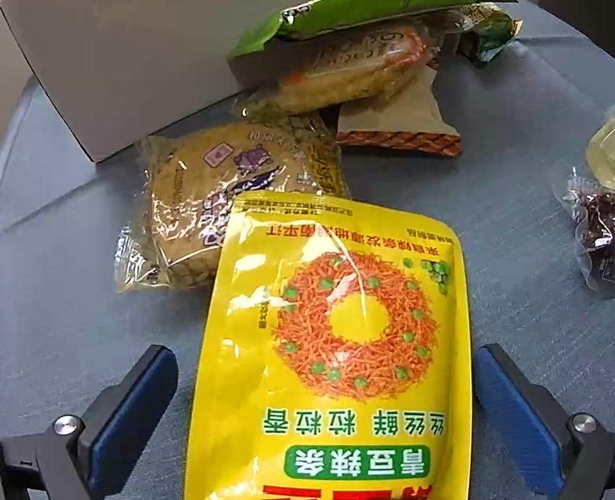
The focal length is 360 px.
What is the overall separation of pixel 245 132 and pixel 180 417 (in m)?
0.121

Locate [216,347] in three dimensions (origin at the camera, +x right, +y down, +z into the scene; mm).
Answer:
(-26, 28, 98)

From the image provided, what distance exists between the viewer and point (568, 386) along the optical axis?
0.324 feet

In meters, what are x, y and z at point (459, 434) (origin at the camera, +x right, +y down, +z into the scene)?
(0.044, 0.055, 0.089)

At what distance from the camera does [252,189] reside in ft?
0.445

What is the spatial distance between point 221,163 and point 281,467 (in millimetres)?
117

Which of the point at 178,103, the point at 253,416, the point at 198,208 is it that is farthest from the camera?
the point at 178,103

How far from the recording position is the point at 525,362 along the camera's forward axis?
107 mm

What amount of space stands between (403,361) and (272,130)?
11.1 cm

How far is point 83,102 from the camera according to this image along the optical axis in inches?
5.97

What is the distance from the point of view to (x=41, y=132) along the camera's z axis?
0.726ft

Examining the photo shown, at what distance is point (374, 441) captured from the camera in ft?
0.257

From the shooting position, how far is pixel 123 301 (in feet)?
0.450

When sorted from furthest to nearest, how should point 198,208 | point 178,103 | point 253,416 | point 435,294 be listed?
1. point 178,103
2. point 198,208
3. point 435,294
4. point 253,416

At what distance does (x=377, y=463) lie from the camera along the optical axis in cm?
7.5

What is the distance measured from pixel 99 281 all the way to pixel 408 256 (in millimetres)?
132

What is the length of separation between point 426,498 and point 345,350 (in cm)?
4.8

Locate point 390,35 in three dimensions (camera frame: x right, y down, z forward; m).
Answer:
(0.036, -0.095, 0.135)

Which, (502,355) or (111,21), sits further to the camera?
(111,21)

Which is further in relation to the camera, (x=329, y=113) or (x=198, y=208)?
(x=329, y=113)

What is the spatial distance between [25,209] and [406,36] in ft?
0.784

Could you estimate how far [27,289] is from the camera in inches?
5.75

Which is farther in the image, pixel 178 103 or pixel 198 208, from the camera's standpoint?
pixel 178 103
